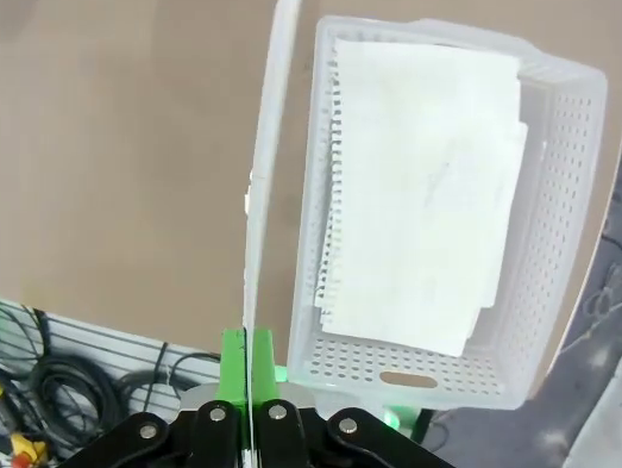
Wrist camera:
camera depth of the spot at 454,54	30 cm
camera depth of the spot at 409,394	35 cm
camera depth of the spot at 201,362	61 cm
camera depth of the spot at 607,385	135 cm
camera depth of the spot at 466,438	149 cm
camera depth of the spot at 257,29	34 cm
